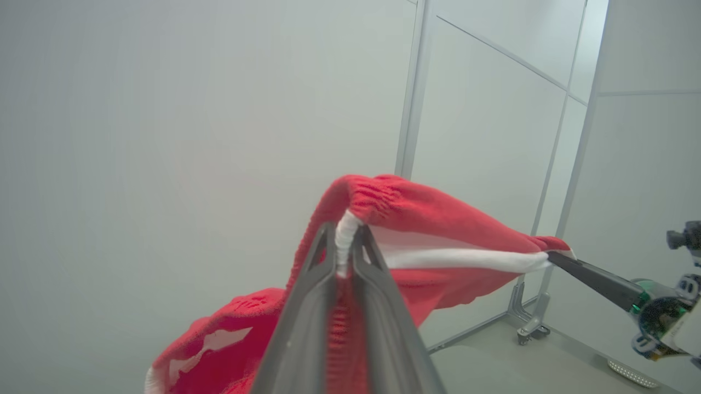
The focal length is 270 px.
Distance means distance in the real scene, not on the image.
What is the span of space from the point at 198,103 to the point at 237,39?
142mm

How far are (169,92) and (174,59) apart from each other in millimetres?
58

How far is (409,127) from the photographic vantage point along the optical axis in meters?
0.769

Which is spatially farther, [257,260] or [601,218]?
[601,218]

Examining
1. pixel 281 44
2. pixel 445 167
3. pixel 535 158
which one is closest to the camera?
pixel 281 44

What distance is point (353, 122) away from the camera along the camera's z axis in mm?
680

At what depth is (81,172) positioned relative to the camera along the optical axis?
42.0 centimetres

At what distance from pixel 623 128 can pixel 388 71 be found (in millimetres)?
950

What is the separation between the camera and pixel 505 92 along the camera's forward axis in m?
0.937

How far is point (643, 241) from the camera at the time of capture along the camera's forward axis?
909mm

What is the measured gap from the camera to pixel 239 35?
1.637 feet

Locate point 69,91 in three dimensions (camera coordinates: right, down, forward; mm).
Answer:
(-433, -181, 389)

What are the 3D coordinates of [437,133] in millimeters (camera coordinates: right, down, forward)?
(265, -231, 815)

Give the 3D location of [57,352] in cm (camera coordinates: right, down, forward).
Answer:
(-53.1, 26.2, 45.1)

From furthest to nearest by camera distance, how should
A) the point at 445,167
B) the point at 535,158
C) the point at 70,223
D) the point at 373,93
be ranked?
1. the point at 535,158
2. the point at 445,167
3. the point at 373,93
4. the point at 70,223

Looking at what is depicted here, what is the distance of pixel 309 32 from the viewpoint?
22.36 inches

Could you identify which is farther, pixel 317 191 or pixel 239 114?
pixel 317 191

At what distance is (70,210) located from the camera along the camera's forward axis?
1.385 ft

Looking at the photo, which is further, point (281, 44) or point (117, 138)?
point (281, 44)

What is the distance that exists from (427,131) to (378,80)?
0.705 feet

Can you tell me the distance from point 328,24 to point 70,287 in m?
0.715

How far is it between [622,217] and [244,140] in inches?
51.67

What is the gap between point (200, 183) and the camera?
1.717ft
